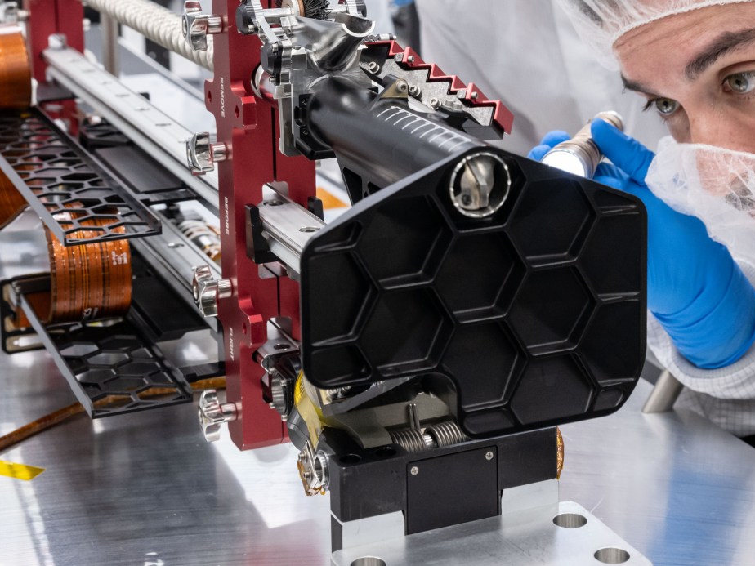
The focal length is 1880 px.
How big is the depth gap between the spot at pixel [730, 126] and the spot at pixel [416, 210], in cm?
~22.0 centimetres.
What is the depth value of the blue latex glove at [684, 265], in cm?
~101.5 centimetres.
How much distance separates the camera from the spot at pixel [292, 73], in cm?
~88.2 centimetres.
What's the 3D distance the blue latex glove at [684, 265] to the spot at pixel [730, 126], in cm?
~8.4 centimetres.
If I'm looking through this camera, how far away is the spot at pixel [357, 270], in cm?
~76.9 centimetres.
